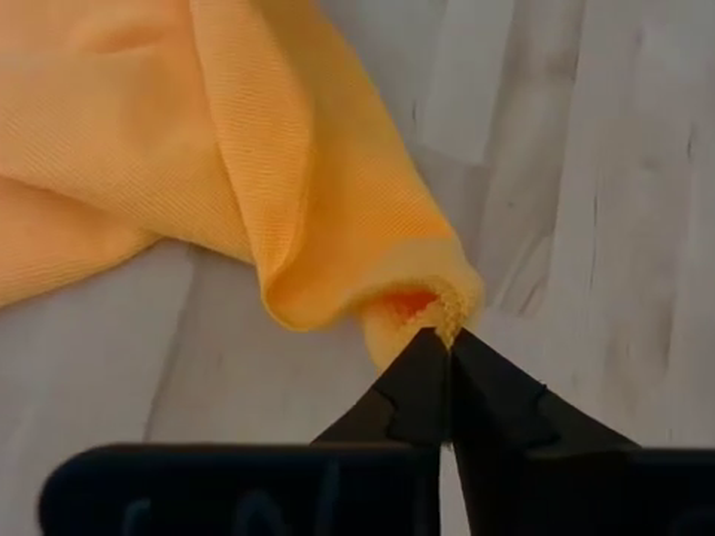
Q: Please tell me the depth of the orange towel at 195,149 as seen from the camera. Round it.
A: 0.20 metres.
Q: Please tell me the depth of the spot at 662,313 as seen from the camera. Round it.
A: 0.28 metres.
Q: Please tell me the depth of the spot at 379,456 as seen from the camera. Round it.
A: 0.03 metres.
